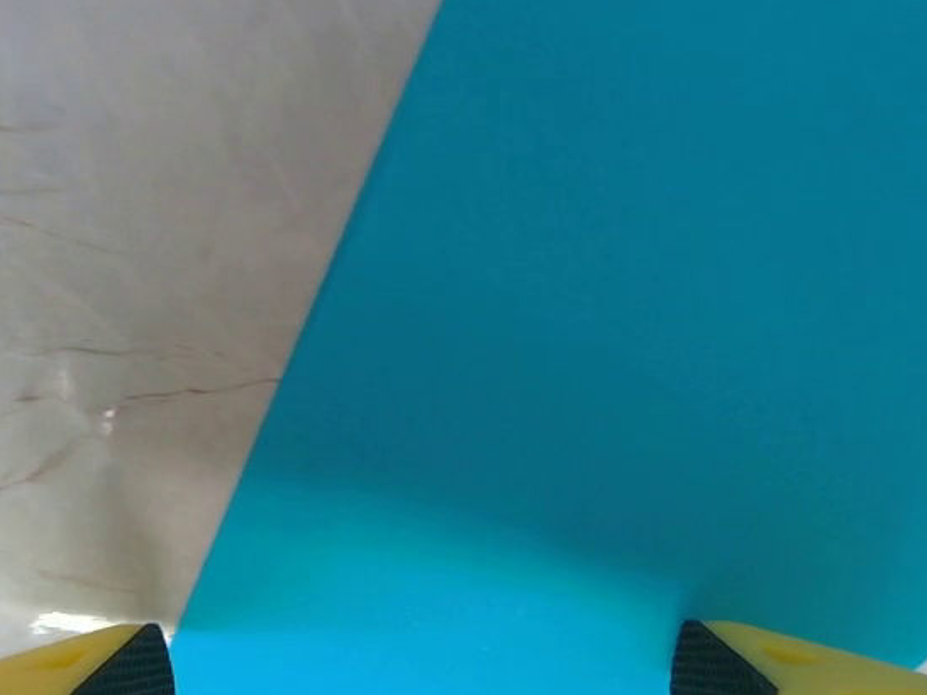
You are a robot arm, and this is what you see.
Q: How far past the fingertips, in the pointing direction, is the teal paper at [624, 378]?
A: 7 millimeters
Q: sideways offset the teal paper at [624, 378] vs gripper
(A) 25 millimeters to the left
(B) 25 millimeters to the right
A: B
